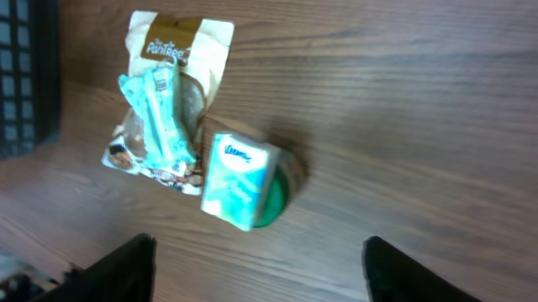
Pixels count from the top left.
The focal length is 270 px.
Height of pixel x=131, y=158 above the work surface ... 33 mm
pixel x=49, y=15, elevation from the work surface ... 16 mm
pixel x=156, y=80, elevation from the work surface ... 51 mm
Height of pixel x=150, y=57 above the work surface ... 31 mm
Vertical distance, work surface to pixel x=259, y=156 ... 109 mm
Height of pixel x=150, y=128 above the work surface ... 64 mm
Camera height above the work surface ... 302 mm
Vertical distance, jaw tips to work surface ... 222 mm
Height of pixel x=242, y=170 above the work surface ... 112 mm
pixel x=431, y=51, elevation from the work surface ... 0 mm
